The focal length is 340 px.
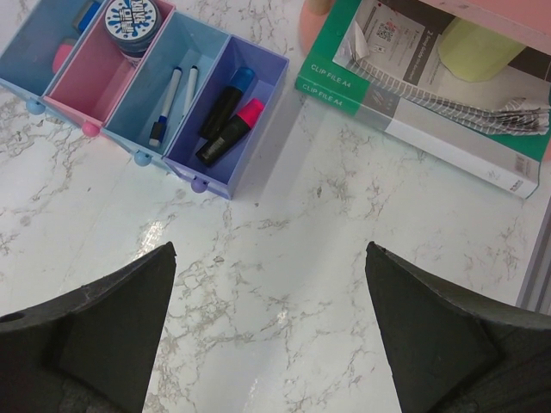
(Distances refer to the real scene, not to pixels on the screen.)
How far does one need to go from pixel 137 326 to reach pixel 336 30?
41.7 cm

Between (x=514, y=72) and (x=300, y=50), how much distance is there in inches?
10.66

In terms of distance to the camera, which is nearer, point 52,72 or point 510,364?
point 510,364

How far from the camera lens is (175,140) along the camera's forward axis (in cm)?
35.8

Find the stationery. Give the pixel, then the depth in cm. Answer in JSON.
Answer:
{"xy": [225, 105], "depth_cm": 41.8}

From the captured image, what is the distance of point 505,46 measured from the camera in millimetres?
348

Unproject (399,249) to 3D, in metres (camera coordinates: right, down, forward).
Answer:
(0.157, 0.053, 0.418)

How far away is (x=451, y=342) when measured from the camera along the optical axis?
0.080 meters

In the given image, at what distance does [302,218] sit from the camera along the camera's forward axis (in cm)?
42.2

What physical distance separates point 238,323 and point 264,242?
0.101 metres

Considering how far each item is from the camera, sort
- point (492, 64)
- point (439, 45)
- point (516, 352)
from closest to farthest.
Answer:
point (516, 352)
point (492, 64)
point (439, 45)

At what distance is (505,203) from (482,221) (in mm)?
41

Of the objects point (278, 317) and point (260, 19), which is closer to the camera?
point (278, 317)

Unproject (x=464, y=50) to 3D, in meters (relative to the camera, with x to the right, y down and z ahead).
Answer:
(0.216, -0.178, 0.377)

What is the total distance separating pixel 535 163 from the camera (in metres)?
0.404

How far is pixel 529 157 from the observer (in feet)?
1.329

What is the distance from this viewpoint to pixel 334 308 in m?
0.404

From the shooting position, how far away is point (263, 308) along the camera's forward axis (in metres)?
0.403
